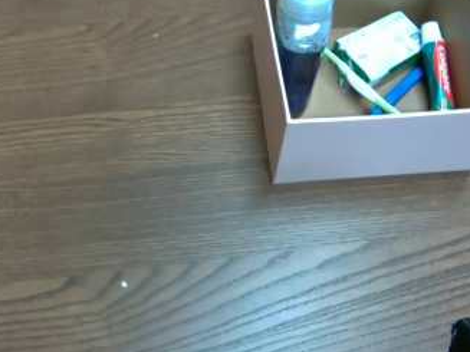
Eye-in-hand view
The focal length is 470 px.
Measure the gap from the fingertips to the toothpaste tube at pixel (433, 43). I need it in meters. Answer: 0.434 m
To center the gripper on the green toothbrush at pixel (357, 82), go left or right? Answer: right
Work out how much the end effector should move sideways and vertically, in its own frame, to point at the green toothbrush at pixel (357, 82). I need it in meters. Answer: 0.128 m to the right / 0.050 m down
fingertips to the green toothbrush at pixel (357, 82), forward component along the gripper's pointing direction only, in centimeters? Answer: 36.7 cm
